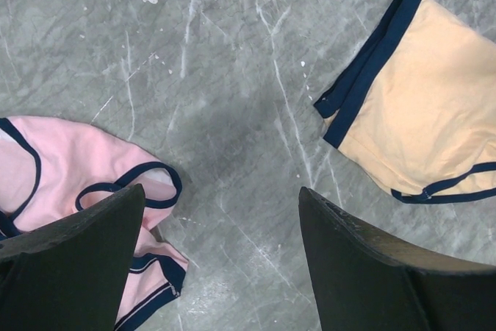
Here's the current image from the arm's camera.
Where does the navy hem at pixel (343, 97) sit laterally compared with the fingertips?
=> right by 4 in
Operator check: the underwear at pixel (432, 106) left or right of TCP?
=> right
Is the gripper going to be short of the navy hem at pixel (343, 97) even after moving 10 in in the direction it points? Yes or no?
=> no
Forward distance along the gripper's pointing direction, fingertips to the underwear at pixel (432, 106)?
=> 5 in
